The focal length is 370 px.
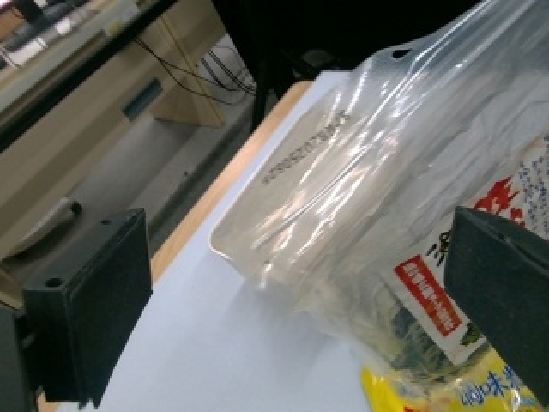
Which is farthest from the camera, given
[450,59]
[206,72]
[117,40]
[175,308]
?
[206,72]

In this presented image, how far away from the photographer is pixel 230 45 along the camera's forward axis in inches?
83.55

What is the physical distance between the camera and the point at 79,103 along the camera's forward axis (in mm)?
1336

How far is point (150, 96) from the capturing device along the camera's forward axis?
5.130ft

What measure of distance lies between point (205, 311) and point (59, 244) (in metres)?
1.572

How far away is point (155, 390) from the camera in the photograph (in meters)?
0.411

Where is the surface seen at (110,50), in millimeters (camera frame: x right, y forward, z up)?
(-477, 1057, 452)

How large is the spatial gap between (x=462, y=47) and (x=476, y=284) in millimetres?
89

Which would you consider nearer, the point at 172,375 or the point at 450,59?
the point at 450,59

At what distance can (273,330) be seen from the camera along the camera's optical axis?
40.8cm

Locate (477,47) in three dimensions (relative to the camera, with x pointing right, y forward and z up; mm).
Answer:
(71, 133, 56)

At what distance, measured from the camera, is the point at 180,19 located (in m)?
1.569

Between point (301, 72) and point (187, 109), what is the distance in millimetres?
652

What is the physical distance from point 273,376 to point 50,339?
0.350 meters

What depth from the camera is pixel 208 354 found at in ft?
1.368

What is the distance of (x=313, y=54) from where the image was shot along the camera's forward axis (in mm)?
1553

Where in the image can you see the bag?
(443,170)

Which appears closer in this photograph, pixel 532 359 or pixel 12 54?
pixel 532 359
